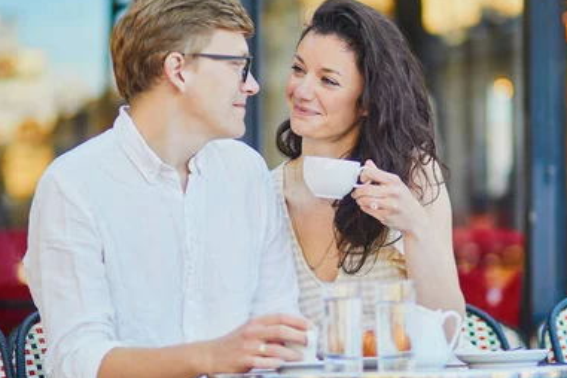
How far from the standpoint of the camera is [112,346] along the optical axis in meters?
2.14

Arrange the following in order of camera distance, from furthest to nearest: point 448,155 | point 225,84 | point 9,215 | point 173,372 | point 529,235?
point 448,155 > point 9,215 > point 529,235 > point 225,84 > point 173,372

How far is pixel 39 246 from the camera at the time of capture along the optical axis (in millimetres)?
2293

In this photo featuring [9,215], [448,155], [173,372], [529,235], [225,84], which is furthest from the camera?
[448,155]

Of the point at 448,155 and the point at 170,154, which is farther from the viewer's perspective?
the point at 448,155

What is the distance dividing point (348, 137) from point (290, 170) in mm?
154

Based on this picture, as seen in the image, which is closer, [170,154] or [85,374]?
[85,374]

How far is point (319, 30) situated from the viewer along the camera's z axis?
2871mm

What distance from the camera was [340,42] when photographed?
9.33 feet

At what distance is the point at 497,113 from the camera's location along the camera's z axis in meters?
12.9

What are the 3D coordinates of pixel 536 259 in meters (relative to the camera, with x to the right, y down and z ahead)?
(0.81, 0.23, 4.01)

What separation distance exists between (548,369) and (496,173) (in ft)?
35.7

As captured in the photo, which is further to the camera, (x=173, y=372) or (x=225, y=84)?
(x=225, y=84)

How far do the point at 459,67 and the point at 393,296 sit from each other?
10.8m

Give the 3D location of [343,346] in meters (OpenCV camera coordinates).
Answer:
(0.10, 0.25, 2.02)

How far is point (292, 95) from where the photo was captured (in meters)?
2.83

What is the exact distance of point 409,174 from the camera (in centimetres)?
278

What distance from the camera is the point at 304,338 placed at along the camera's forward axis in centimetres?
196

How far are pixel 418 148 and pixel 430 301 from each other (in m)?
0.42

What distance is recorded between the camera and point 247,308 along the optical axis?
2555 mm

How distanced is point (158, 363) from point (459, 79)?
10.8m

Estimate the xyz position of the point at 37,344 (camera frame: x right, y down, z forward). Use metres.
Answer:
(-0.55, 0.35, 2.82)

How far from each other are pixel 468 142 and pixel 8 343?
399 inches
